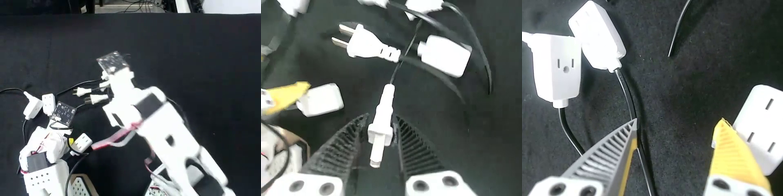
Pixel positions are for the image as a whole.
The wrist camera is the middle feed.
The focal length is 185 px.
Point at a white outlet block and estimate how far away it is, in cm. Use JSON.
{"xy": [445, 55], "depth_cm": 20.3}
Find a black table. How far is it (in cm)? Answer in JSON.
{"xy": [489, 135], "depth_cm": 22.9}
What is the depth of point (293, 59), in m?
0.25
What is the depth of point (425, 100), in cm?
23.3
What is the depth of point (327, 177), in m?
0.08
